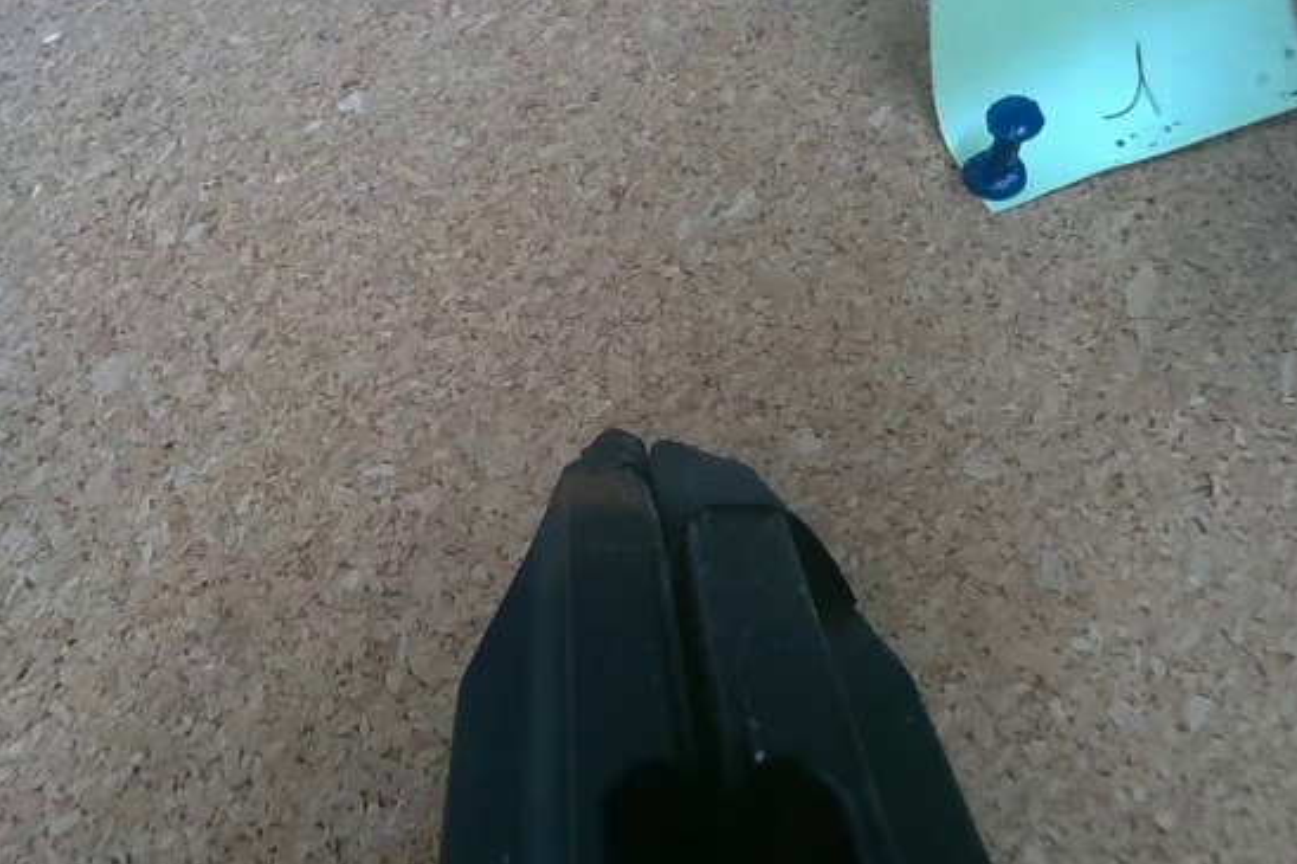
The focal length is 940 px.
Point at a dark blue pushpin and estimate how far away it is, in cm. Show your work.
Location: (995, 171)
Edge pixels: (985, 198), (1028, 98)
Size in the image = √((1028 - 985)² + (198 - 98)²) = 109 px
Physical size ≈ 1.3 cm
Distance = focal length × physical size / size in the image = 940 × 1.3 / 109 = 11.2 cm
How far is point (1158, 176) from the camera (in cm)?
12.3
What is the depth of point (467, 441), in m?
0.112
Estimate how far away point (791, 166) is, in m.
0.129
